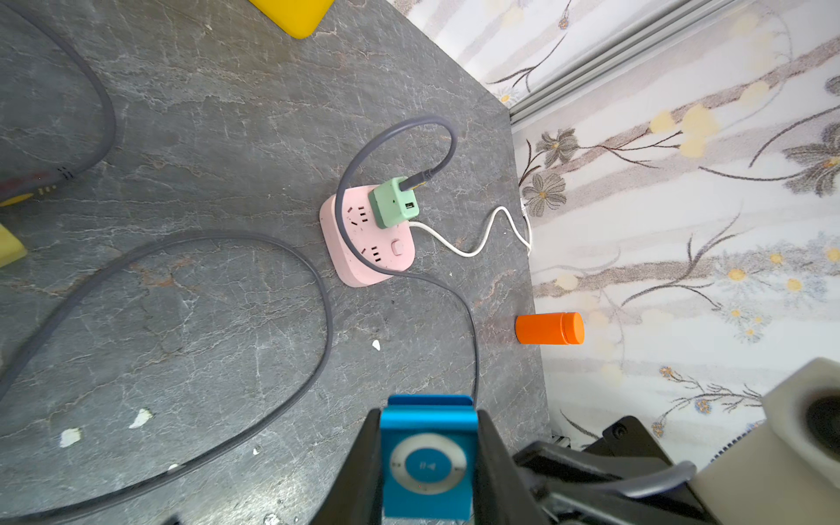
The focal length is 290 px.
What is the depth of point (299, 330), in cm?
27.3
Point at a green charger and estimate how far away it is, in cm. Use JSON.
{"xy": [395, 206], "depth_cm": 29.6}
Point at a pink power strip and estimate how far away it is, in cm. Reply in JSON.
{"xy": [386, 246], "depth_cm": 32.7}
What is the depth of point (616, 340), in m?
0.607
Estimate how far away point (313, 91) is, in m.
0.324
